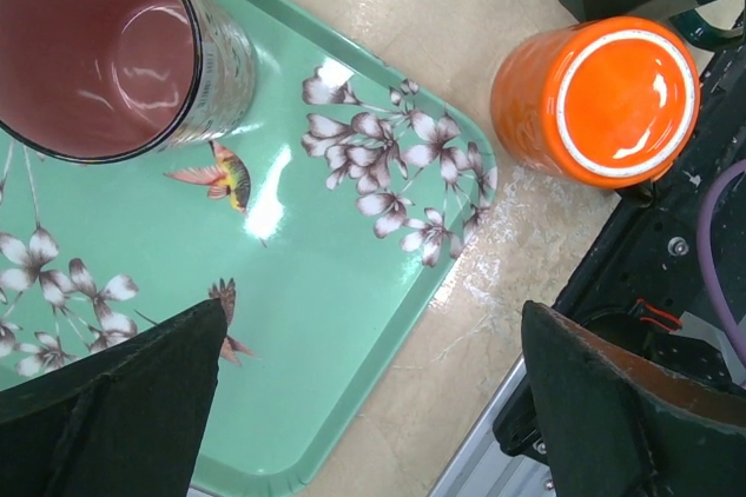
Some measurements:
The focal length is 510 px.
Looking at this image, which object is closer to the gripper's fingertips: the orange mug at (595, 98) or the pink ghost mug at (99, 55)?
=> The orange mug.
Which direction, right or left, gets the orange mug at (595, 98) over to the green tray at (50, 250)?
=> Left.
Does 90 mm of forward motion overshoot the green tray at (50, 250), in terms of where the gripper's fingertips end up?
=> No.
